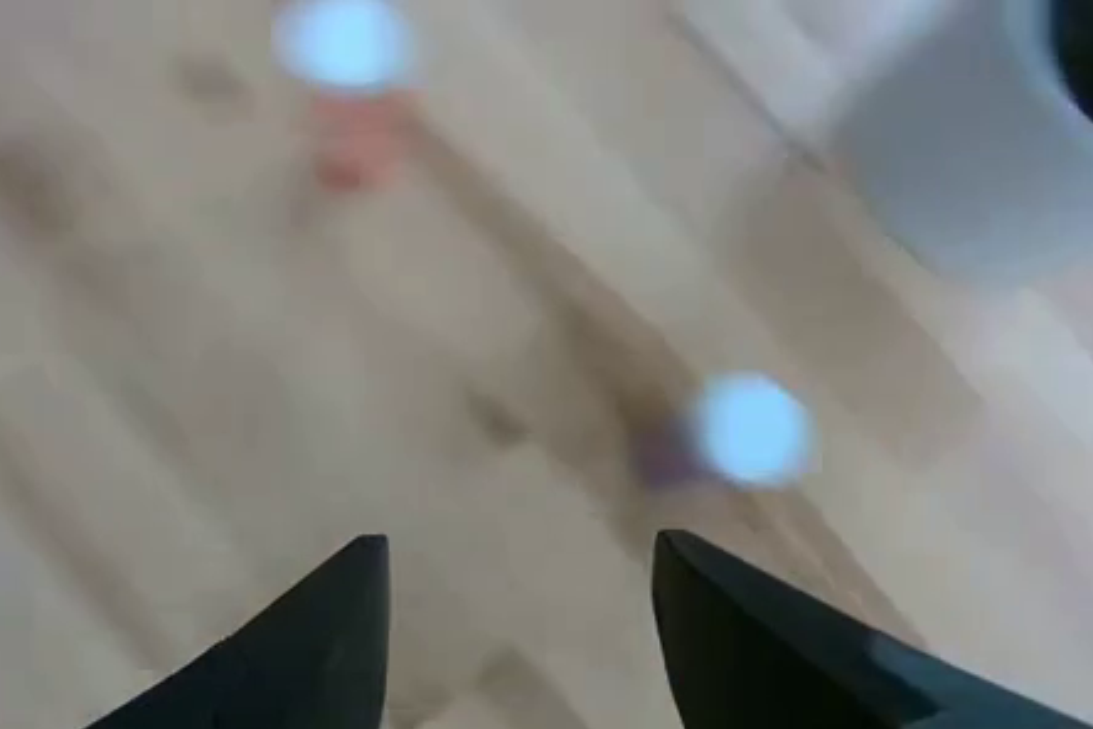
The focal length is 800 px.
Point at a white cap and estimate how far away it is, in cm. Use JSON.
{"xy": [749, 417], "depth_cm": 19.4}
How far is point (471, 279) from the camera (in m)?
0.258
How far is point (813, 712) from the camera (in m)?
0.070
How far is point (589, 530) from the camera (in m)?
0.248
